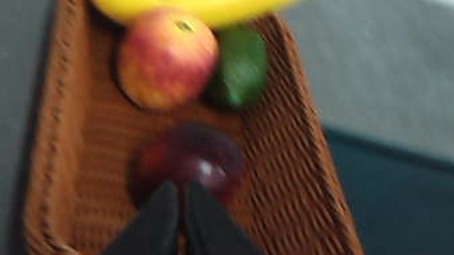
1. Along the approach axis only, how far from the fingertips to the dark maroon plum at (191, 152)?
0.206 meters.
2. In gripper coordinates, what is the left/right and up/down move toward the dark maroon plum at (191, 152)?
Right: 0.004 meters, down: 0.107 meters.
